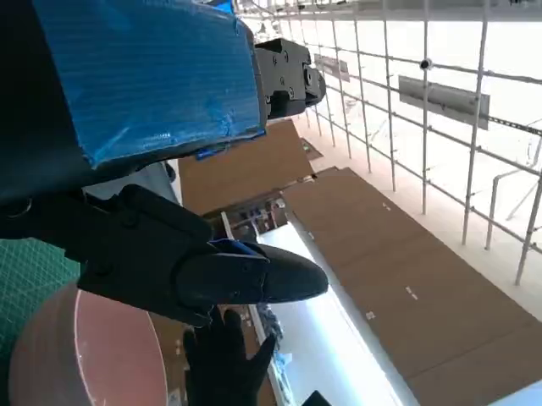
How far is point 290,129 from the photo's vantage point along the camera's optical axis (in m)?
4.524

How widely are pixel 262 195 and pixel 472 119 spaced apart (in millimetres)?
2278

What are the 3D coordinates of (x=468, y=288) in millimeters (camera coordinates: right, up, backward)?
(1482, -620, -2455)

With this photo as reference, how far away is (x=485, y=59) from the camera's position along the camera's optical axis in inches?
103.81

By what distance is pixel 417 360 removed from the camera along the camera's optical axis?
2128 millimetres

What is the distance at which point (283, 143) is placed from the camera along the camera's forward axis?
14.378 ft

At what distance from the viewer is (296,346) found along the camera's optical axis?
105.71 inches

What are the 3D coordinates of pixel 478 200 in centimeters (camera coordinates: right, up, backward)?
(205.5, 4.1, -324.1)

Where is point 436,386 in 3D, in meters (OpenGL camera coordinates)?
(1.006, -1.097, -1.987)

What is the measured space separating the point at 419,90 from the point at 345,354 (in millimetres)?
2679

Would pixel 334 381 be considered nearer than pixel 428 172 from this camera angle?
Yes

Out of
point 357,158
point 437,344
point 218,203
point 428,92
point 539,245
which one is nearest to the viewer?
point 437,344

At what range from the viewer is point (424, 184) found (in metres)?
3.775

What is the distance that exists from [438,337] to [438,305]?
257 millimetres

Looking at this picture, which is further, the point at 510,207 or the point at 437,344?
the point at 510,207

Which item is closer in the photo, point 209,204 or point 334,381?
point 334,381

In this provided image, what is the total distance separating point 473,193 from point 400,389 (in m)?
2.096

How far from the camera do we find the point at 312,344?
266.3cm

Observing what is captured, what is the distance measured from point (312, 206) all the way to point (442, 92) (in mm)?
1678

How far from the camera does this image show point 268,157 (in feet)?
13.936

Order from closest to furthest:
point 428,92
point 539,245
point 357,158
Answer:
point 539,245
point 428,92
point 357,158

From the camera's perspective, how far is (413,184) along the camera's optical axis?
4.009 m

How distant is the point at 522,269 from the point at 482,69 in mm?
1717
